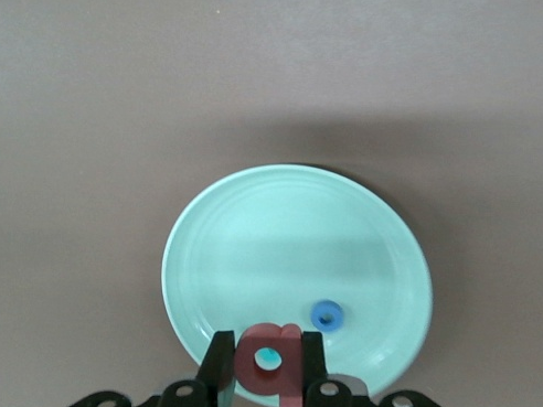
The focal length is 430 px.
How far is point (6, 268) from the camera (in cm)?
37.1
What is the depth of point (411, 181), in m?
0.300
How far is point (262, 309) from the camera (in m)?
0.340
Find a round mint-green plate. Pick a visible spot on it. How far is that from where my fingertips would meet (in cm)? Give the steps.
Where the fingertips would meet: pixel (266, 356), depth ≈ 16.4 cm
Round mint-green plate: pixel (279, 239), depth ≈ 32.3 cm
Forward = object depth − fingertip depth = 32.3 − 16.4 = 15.9 cm
Right of the fingertips ≈ 0.0 cm
Down from the fingertips ≈ -2.8 cm
Straight-line distance = √(forward² + right² + down²) = √(15.9² + 0.0² + (-2.8)²) = 16.1 cm
